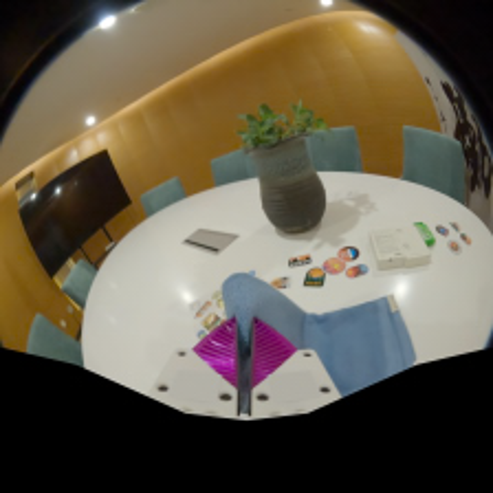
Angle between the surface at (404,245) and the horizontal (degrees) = 0
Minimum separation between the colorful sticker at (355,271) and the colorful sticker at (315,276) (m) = 0.051
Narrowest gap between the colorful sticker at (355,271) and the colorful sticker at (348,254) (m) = 0.024
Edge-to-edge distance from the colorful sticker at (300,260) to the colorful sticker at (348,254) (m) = 0.070
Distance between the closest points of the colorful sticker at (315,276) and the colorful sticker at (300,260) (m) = 0.033
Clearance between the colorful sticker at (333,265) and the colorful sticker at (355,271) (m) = 0.014
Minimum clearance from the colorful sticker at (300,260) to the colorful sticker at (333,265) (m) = 0.046
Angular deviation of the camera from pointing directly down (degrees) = 60
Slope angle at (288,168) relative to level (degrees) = 88
